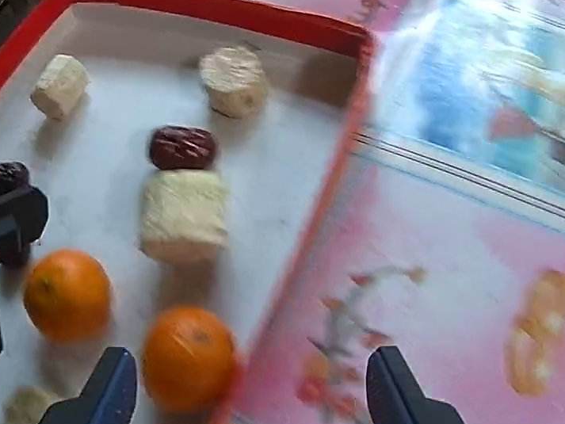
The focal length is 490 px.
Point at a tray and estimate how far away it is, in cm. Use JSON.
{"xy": [142, 43], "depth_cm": 26.1}
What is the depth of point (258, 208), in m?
0.206
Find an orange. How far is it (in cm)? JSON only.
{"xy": [66, 287], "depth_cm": 16.9}
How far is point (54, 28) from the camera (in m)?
0.270
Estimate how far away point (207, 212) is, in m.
0.173
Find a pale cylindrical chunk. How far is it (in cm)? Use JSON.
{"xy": [234, 79], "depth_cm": 21.5}
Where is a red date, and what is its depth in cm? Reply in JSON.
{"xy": [177, 147], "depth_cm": 20.5}
